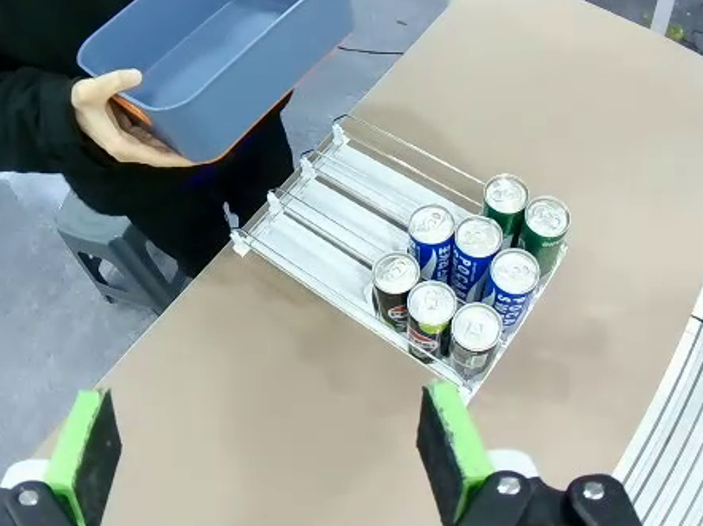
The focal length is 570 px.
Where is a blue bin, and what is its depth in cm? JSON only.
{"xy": [226, 32], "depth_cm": 68.0}
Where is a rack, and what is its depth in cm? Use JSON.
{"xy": [347, 205], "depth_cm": 79.6}
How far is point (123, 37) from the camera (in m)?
0.620
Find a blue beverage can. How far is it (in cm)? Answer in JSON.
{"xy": [431, 223], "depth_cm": 60.0}
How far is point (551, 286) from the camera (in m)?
0.669
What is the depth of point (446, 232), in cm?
58.9
